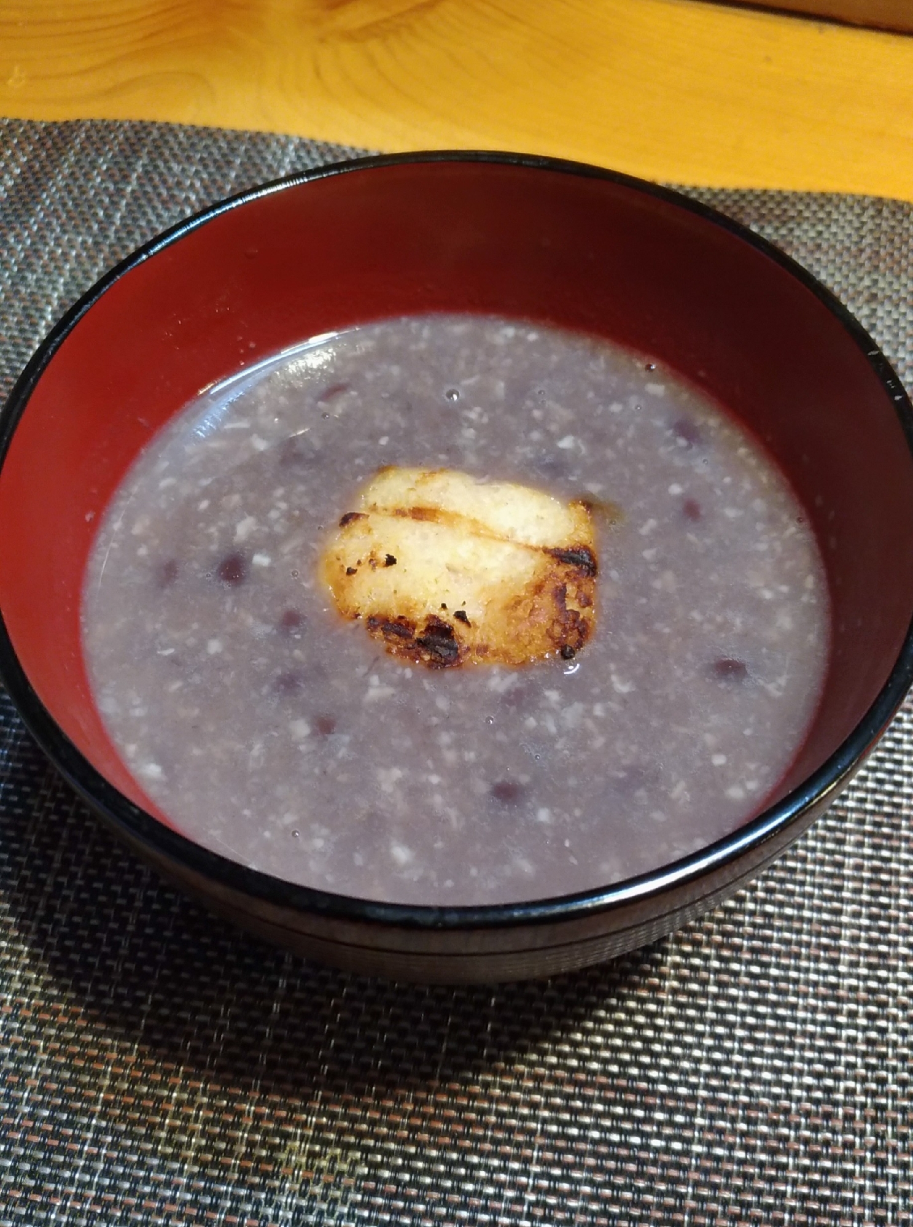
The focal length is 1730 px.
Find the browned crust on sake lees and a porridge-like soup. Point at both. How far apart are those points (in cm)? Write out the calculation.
Browned crust on sake lees: pixel (464, 569), depth ~ 23.1 cm
Porridge-like soup: pixel (470, 733), depth ~ 21.7 cm
Offset in the image plane ~ 2.1 cm
Depth offset = 23.1 - 21.7 = 1.4 cm
Straight-line distance = sqrt(offset in the image plane**2 + depth offset**2) = sqrt(2.1**2 + 1.4**2) = 2.5 cm
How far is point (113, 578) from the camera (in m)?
0.235
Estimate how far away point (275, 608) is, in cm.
22.9
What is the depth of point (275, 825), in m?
0.210
